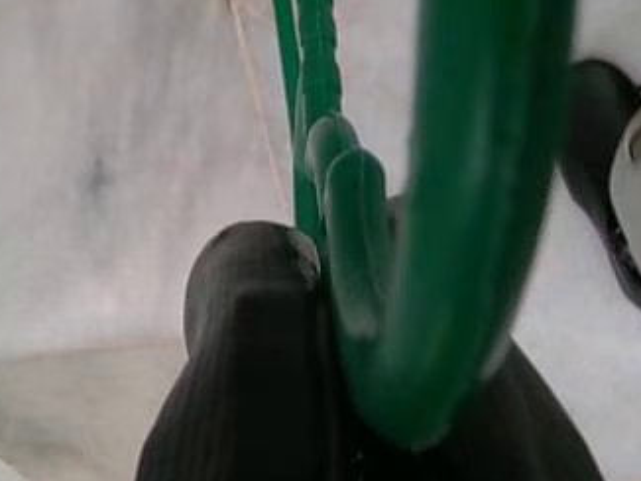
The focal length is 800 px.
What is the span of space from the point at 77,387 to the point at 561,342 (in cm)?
43.0

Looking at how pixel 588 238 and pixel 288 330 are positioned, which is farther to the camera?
pixel 588 238

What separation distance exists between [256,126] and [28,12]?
0.22 meters

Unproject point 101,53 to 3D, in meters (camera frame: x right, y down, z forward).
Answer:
(-0.182, -0.155, 0.650)

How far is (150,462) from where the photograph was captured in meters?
0.07

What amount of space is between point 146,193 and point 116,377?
0.18 meters

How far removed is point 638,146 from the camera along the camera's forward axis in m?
0.34

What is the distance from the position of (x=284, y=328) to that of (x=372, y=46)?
558mm

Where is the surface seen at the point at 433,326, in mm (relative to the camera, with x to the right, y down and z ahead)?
(9, 7, 68)

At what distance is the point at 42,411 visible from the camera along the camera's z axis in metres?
0.76

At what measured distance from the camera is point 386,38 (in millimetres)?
601

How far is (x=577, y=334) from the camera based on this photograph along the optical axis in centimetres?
62.5

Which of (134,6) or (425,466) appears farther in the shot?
(134,6)

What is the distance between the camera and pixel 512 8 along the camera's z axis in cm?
7.2

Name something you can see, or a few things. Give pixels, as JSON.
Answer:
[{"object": "green hanger", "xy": [478, 85]}]

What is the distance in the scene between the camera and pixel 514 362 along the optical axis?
0.240 ft

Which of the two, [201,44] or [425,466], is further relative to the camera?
[201,44]

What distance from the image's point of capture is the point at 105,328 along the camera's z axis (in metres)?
0.72
